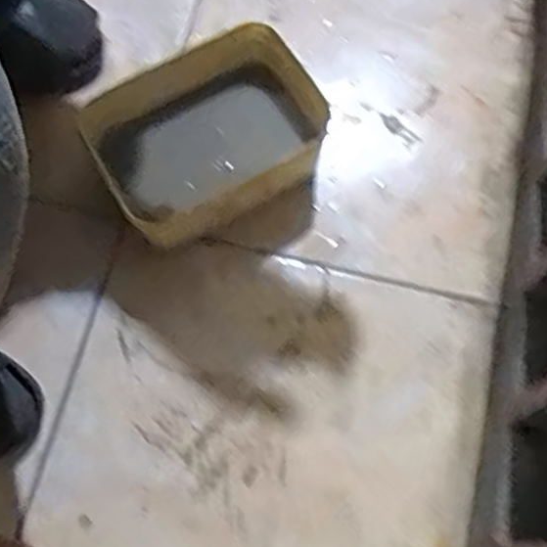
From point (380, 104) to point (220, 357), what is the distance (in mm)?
298

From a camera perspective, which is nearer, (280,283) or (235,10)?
(280,283)

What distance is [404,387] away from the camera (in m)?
0.631

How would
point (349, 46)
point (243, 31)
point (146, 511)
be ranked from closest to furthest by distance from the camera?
1. point (146, 511)
2. point (243, 31)
3. point (349, 46)

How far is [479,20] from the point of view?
0.754m

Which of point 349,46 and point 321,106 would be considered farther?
point 349,46

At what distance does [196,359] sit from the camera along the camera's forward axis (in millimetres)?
634

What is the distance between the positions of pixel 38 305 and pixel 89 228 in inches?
3.25

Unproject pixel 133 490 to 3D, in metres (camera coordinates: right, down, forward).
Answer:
(-0.114, 0.177, 0.599)

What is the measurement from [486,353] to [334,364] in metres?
0.135

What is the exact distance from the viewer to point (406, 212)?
0.685 meters

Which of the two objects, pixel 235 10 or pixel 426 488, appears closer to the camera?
pixel 426 488

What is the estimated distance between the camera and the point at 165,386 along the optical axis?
627mm

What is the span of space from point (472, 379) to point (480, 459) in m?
0.067

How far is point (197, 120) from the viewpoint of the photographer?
661 millimetres

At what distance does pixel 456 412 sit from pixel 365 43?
1.237ft

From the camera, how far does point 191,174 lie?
25.75 inches

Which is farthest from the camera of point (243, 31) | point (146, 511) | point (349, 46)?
point (349, 46)

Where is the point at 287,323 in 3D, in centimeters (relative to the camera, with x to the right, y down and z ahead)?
(1.2, 4.4, 64.5)

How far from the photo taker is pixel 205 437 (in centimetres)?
61.3

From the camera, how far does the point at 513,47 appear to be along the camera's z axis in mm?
743

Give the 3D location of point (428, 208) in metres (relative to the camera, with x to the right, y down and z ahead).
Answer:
(0.145, -0.060, 0.685)

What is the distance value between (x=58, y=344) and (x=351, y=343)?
0.256m
